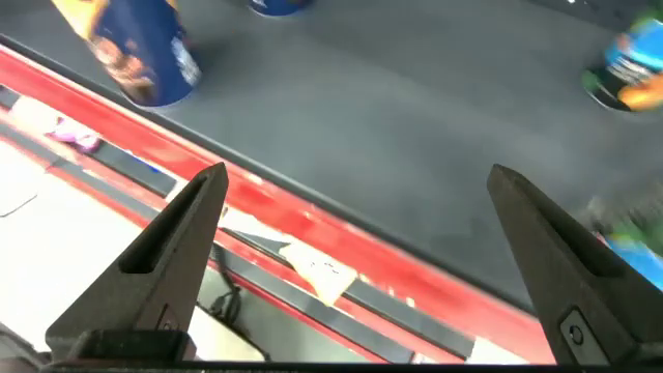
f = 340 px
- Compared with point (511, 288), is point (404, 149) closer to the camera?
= no
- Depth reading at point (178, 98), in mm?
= 269
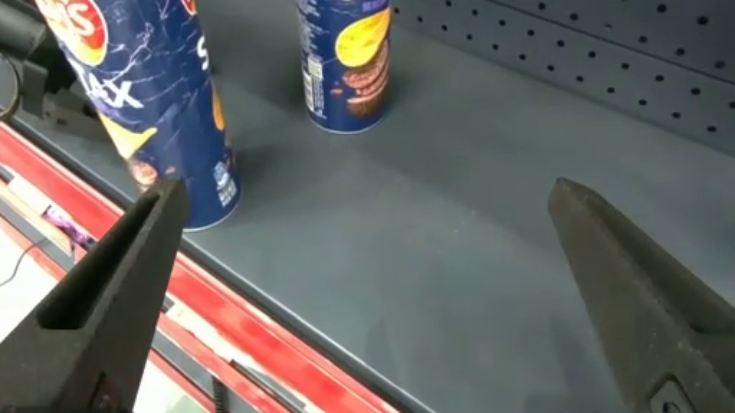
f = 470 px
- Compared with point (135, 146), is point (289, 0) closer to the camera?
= no
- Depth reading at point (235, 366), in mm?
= 661
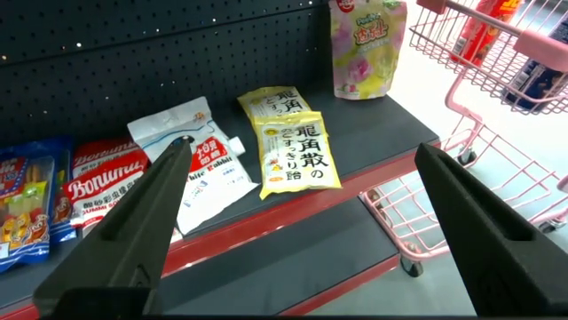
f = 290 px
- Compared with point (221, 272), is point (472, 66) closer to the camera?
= yes
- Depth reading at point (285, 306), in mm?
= 739
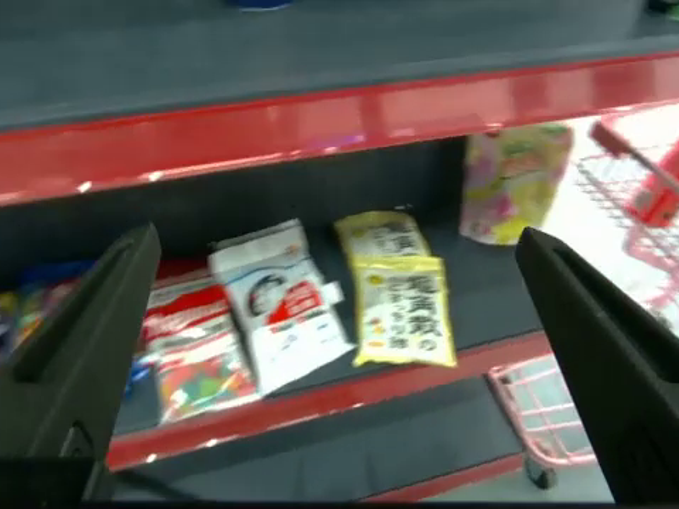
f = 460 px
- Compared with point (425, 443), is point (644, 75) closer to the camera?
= yes
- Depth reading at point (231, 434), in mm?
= 578
